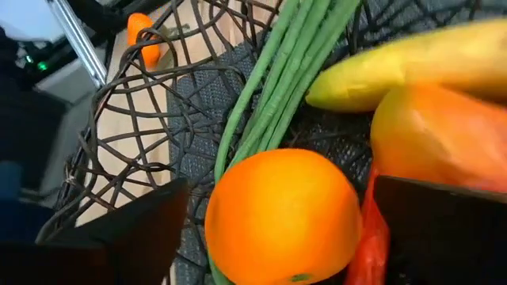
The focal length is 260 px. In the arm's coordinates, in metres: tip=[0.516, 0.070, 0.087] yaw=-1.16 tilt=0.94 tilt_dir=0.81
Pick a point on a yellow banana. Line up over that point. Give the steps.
Yellow banana: pixel (412, 64)
Where the gripper would land: (288, 189)
Gap right in the picture ≈ 0.065 m
Gap up in the picture ≈ 0.063 m
Picture right, in the arm's axes = (cos(yaw), sin(yaw)) = (cos(-1.16), sin(-1.16)) = (0.399, -0.917)
Picture up, in the arm's axes = (-sin(yaw), cos(yaw)) = (0.917, 0.399)
Move = gap right × picture right + gap up × picture up = 0.065 × (0.399, -0.917) + 0.063 × (0.917, 0.399) = (0.084, -0.034) m
Goal = tip + move = (0.516, 0.070) + (0.084, -0.034) = (0.600, 0.036) m
Length of the move = √(0.084² + (-0.034)²) = 0.091 m
Lined up already (within 0.02 m)? 0.091 ≥ 0.02, so no
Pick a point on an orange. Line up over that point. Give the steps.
Orange: pixel (282, 218)
Where the gripper would land: (288, 189)
Gap right in the picture ≈ -0.003 m
Gap up in the picture ≈ -0.013 m
Picture right, in the arm's axes = (cos(yaw), sin(yaw)) = (cos(-1.16), sin(-1.16)) = (0.399, -0.917)
Picture up, in the arm's axes = (-sin(yaw), cos(yaw)) = (0.917, 0.399)
Move = gap right × picture right + gap up × picture up = -0.003 × (0.399, -0.917) + (-0.013) × (0.917, 0.399) = (-0.013, -0.002) m
Goal = tip + move = (0.516, 0.070) + (-0.013, -0.002) = (0.503, 0.068) m
Length of the move = √((-0.013)² + (-0.002)²) = 0.013 m
Lined up already (within 0.02 m)? 0.013 < 0.02, so yes
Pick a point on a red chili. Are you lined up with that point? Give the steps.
Red chili: pixel (372, 237)
Where the gripper would land: (288, 189)
Gap right in the picture ≈ 0.026 m
Gap up in the picture ≈ -0.017 m
Picture right, in the arm's axes = (cos(yaw), sin(yaw)) = (cos(-1.16), sin(-1.16)) = (0.399, -0.917)
Picture up, in the arm's axes = (-sin(yaw), cos(yaw)) = (0.917, 0.399)
Move = gap right × picture right + gap up × picture up = 0.026 × (0.399, -0.917) + (-0.017) × (0.917, 0.399) = (-0.005, -0.031) m
Goal = tip + move = (0.516, 0.070) + (-0.005, -0.031) = (0.511, 0.039) m
Length of the move = √((-0.005)² + (-0.031)²) = 0.031 m
Lined up (within 0.02 m)? 0.031 ≥ 0.02, so no
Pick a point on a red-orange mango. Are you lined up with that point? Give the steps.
Red-orange mango: pixel (444, 135)
Where the gripper would land: (288, 189)
Gap right in the picture ≈ 0.065 m
Gap up in the picture ≈ 0.019 m
Picture right, in the arm's axes = (cos(yaw), sin(yaw)) = (cos(-1.16), sin(-1.16)) = (0.399, -0.917)
Picture up, in the arm's axes = (-sin(yaw), cos(yaw)) = (0.917, 0.399)
Move = gap right × picture right + gap up × picture up = 0.065 × (0.399, -0.917) + 0.019 × (0.917, 0.399) = (0.043, -0.052) m
Goal = tip + move = (0.516, 0.070) + (0.043, -0.052) = (0.559, 0.018) m
Length of the move = √(0.043² + (-0.052)²) = 0.067 m
Lined up (within 0.02 m)? 0.067 ≥ 0.02, so no
